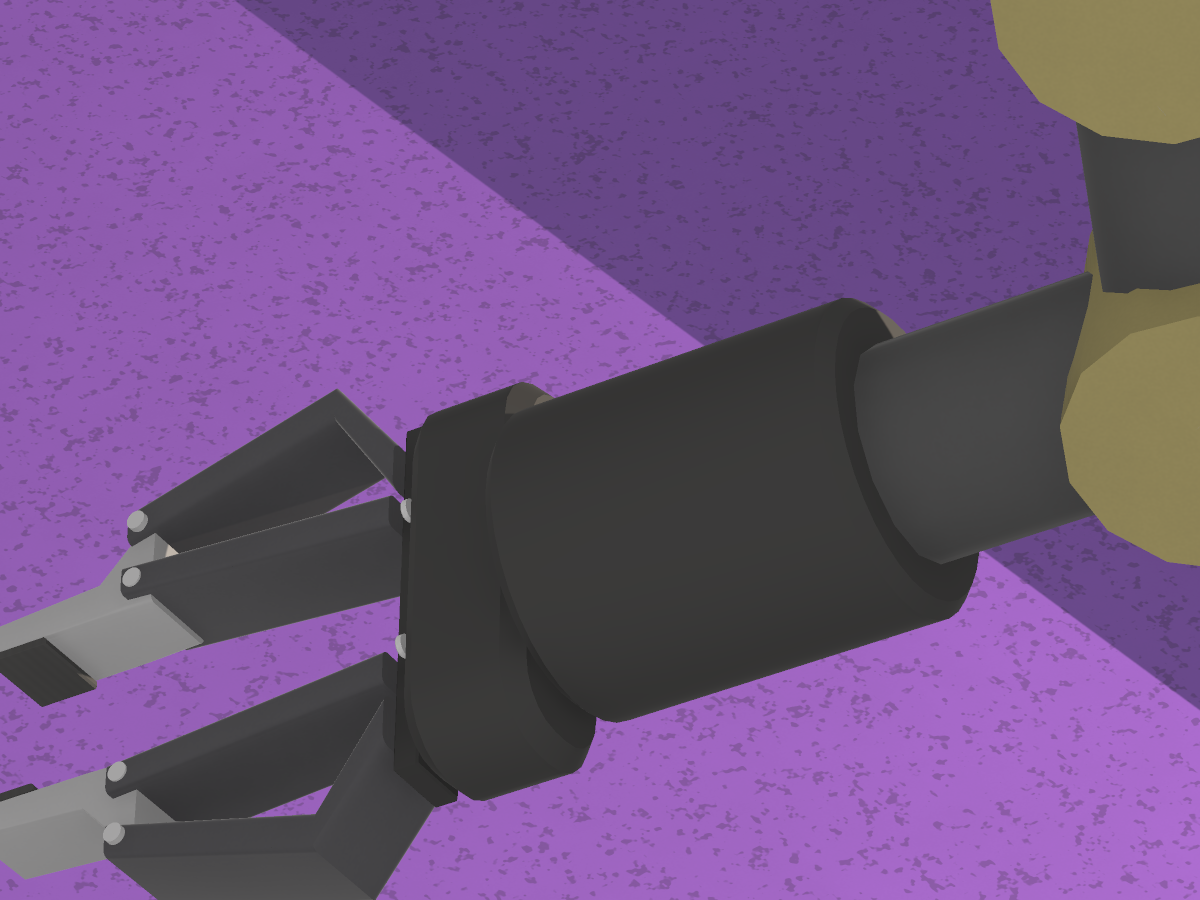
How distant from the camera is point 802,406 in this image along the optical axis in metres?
1.03

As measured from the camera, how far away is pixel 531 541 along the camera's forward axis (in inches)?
41.64

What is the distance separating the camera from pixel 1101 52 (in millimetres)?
961

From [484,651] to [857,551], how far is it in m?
0.08

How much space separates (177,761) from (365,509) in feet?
0.21

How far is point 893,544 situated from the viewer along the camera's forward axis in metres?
1.04

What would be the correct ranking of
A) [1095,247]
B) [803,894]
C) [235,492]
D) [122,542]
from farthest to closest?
1. [122,542]
2. [803,894]
3. [235,492]
4. [1095,247]

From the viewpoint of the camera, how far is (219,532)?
3.777 feet

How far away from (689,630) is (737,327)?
0.78 metres

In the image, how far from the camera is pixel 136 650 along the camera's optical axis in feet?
3.78

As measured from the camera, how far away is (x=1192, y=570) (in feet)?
5.67

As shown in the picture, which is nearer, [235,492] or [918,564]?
[918,564]

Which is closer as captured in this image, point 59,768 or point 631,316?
point 59,768

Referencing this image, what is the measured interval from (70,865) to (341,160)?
2.605 feet

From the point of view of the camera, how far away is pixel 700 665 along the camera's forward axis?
3.477ft

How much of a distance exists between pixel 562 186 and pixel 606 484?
2.784 ft

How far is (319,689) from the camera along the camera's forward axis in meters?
1.09

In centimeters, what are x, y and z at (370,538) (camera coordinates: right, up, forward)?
(-4.8, -1.8, 111.2)

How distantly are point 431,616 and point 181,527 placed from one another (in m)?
0.09

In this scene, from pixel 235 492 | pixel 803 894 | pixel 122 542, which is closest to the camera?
pixel 235 492

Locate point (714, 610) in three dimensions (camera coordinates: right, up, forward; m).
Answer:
(0.023, -0.032, 1.048)

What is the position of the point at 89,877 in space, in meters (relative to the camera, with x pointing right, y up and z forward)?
(-0.153, -0.128, 1.596)
